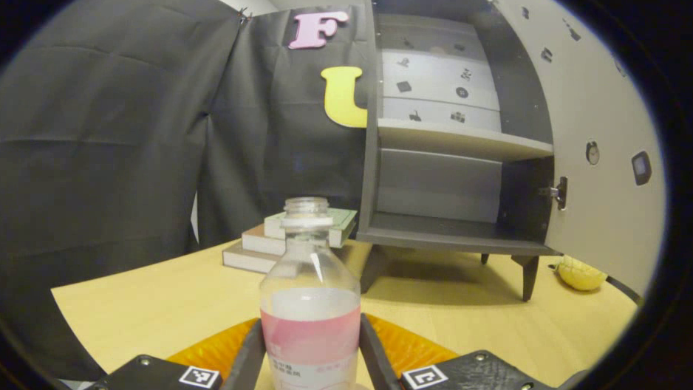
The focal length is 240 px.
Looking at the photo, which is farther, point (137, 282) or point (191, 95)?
point (191, 95)

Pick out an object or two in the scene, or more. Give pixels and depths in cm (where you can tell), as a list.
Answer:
- cabinet [454,148]
- bottle [310,332]: 9.9 cm
- worktop [166,303]: 27.7 cm

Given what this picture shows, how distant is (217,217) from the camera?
97.5cm

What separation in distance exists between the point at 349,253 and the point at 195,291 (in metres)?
0.433

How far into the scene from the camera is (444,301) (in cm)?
39.2

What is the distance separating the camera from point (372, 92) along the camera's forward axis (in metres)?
0.376

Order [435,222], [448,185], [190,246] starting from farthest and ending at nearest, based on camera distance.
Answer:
[190,246], [448,185], [435,222]

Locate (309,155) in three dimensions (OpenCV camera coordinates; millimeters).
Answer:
(-140, -176, 899)

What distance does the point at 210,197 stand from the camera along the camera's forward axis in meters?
0.965

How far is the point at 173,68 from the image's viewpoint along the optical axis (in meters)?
0.655

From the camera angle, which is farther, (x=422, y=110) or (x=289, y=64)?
(x=289, y=64)

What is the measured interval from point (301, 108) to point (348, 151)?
11.38 inches

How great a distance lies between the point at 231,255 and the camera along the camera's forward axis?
47.7cm

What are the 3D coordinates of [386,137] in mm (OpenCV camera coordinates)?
(84, -133, 463)

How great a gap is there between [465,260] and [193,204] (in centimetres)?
112.8

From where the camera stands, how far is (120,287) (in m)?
0.261

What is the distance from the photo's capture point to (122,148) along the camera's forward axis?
1.708ft

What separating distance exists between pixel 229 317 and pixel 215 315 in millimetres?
24
